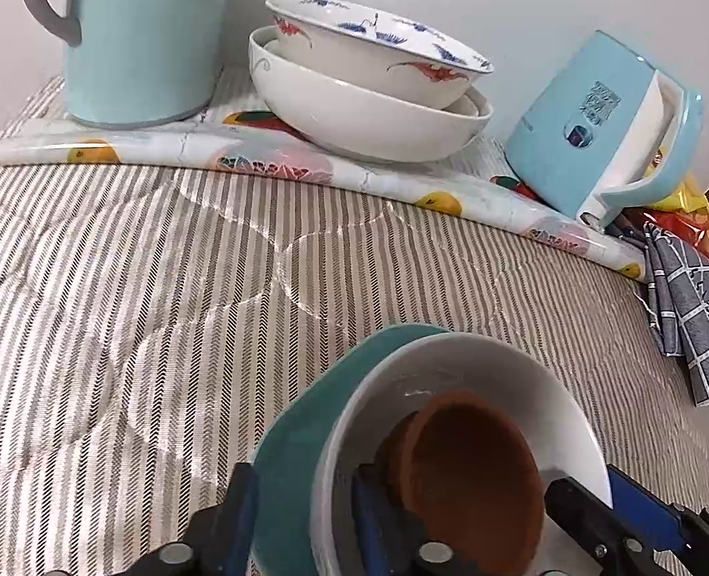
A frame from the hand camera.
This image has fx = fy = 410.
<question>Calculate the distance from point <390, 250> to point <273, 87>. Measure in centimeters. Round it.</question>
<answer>14cm</answer>
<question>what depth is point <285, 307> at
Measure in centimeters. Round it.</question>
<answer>22cm</answer>
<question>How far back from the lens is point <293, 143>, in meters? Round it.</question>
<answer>0.28m</answer>
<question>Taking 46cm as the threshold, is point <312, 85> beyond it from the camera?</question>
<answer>no</answer>
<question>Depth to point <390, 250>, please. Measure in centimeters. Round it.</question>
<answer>27cm</answer>
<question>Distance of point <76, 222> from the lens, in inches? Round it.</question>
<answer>8in</answer>
